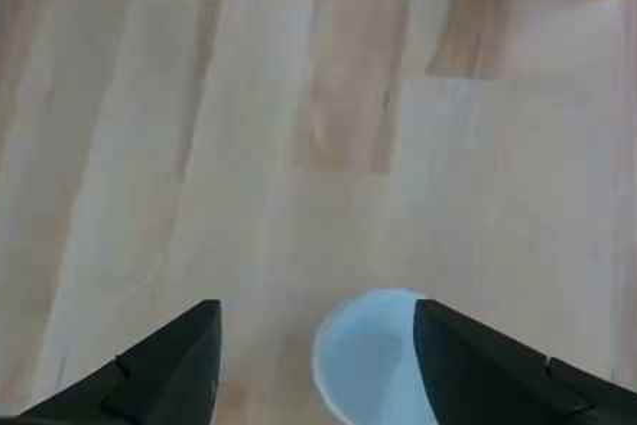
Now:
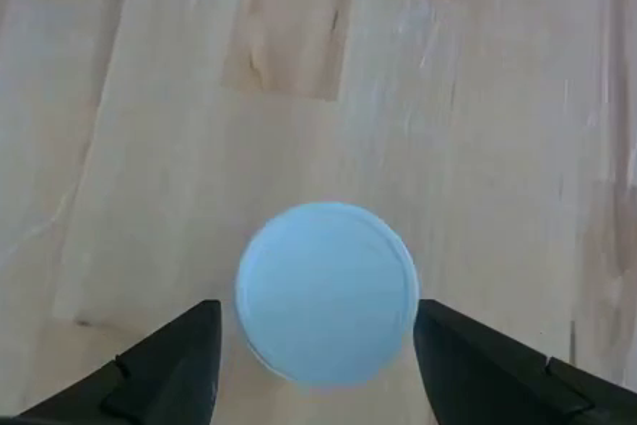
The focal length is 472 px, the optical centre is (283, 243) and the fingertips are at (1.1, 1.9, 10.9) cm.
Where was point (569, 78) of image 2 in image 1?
[601, 150]
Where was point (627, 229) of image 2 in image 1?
out of view
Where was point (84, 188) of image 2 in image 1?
[173, 253]
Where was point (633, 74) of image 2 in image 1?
out of view
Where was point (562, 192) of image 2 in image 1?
[599, 255]
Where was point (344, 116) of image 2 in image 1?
[398, 186]
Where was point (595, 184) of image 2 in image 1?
[630, 247]
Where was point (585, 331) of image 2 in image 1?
[625, 379]
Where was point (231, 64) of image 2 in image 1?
[298, 143]
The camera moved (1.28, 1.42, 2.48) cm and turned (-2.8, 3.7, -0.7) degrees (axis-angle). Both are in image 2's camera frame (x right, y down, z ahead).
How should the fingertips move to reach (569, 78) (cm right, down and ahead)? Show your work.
In image 1: (601, 150)
Lens distortion: small
With the camera's turn undone = (601, 150) rotated by (2.8, -3.7, 0.7) degrees = (563, 134)
Shift in y = 134 - 78 = 56 px
Pixels from centre = 134 - 243 = -109 px
Depth = (focal length * move down - pixels from centre * move ahead) / shift = (472 * 1.42 - (-109) * 2.48) / 56 = (670.24 - (-270.32)) / 56 = 940.56 / 56 = 16.8 cm
Right of the camera: about 10.4 cm
Down from the camera: about -5.9 cm
From the fingertips = (right, down, depth) - fingertips = (10.4, -5.9, 16.8) - (1.1, 1.9, 10.9) = (9.3, -7.8, 5.9) cm
Would the fingertips close on that exact spot? no
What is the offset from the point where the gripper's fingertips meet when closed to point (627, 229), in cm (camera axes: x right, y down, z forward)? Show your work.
In image 1: out of view, so can't triangulate
Depth by eye: about 16.0 cm
Right of the camera: about 11.9 cm
Down from the camera: about -0.5 cm
From the fingertips = (right, down, depth) - fingertips = (11.9, -0.5, 16.0) - (1.1, 1.9, 10.9) = (10.8, -2.4, 5.1) cm
Would the fingertips close on that exact spot? no
